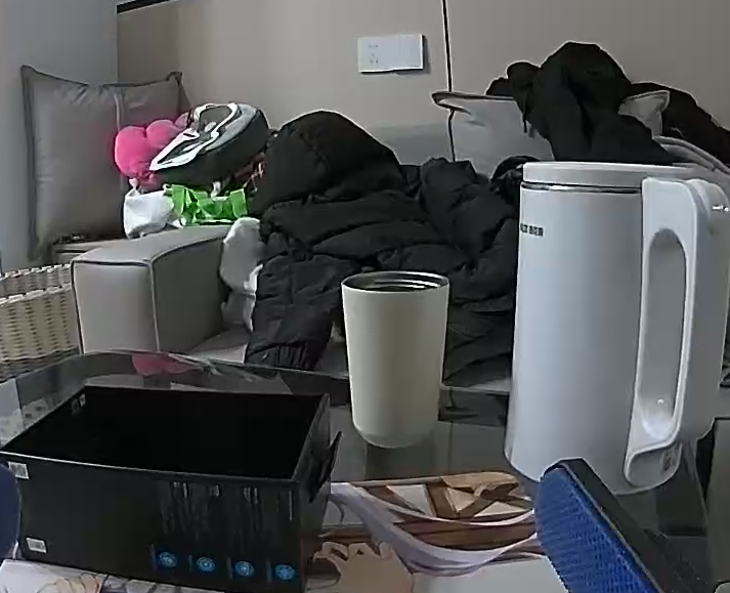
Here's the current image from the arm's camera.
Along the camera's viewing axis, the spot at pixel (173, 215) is 139 centimetres out.
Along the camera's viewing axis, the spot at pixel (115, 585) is 30 centimetres out.
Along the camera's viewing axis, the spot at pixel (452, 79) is 147 centimetres out.
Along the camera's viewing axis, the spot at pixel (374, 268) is 108 centimetres out.
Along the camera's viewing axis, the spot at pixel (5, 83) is 136 centimetres out.
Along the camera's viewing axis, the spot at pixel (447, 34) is 145 centimetres out.
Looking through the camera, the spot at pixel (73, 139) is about 146 centimetres away.
